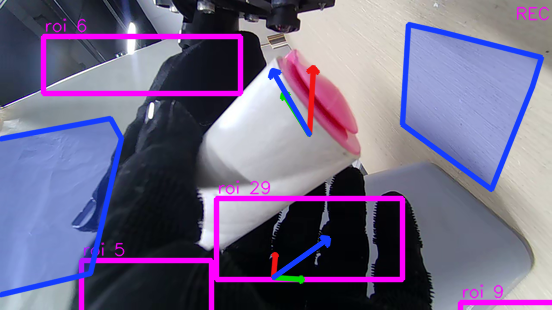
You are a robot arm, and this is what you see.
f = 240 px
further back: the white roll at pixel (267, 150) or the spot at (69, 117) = spot at (69, 117)
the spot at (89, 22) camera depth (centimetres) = 392
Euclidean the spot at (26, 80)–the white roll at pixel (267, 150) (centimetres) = 404
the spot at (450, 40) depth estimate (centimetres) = 21
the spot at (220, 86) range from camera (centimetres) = 15
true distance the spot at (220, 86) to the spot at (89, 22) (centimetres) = 534
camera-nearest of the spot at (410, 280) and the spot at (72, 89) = spot at (410, 280)
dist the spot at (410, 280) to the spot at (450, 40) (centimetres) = 22
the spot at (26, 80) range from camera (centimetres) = 274
